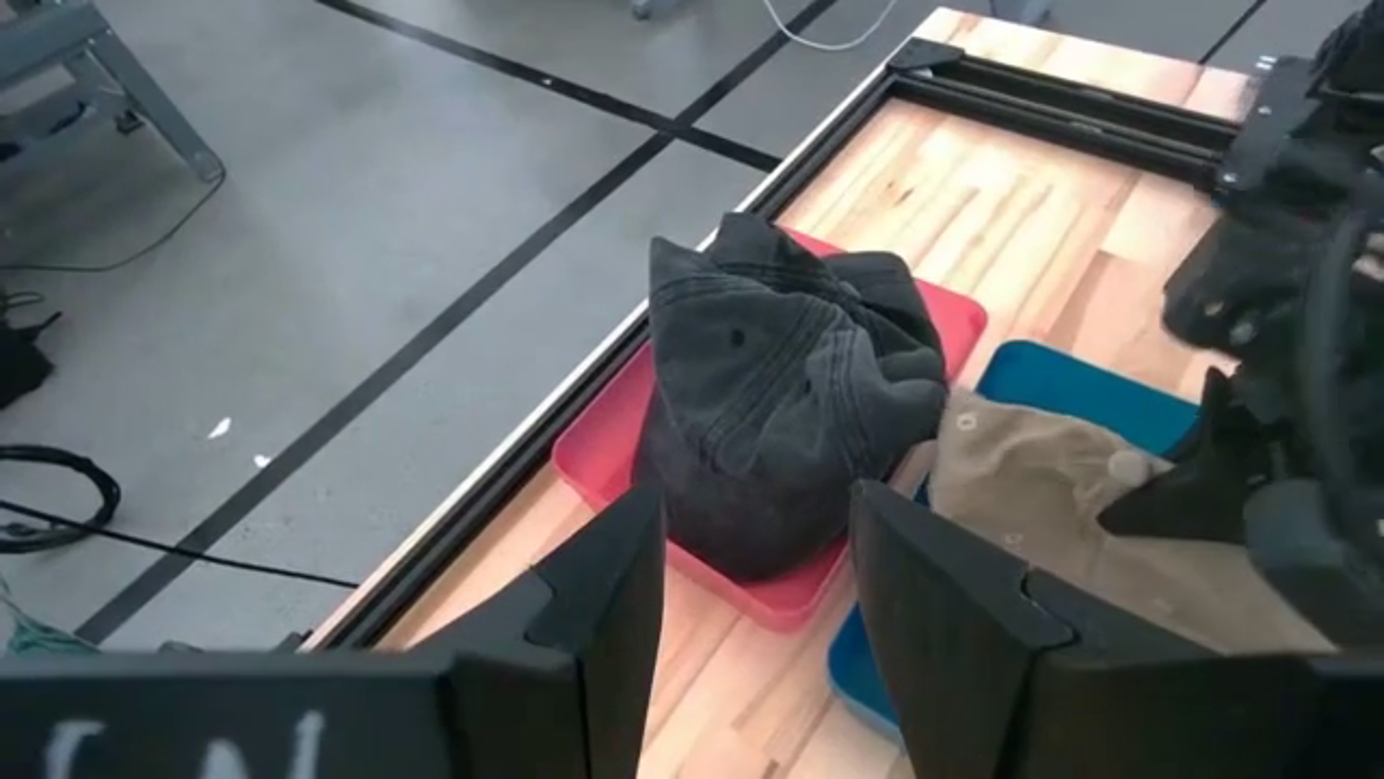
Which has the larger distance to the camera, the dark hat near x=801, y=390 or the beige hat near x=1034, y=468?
dark hat
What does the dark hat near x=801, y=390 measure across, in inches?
6.2
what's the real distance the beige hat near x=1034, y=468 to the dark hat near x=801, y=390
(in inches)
4.9
